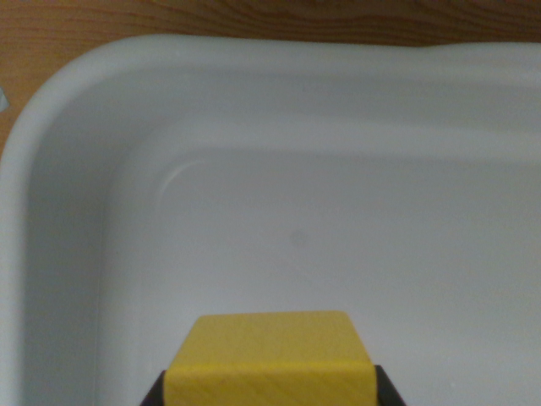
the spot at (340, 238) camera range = 397 millimeters
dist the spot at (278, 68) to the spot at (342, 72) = 35 millimeters
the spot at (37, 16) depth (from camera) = 395 millimeters
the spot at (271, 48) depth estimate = 281 millimeters
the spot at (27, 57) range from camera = 397 millimeters
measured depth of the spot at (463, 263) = 397 millimeters
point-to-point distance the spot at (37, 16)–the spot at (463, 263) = 374 millimeters
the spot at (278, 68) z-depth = 284 millimeters
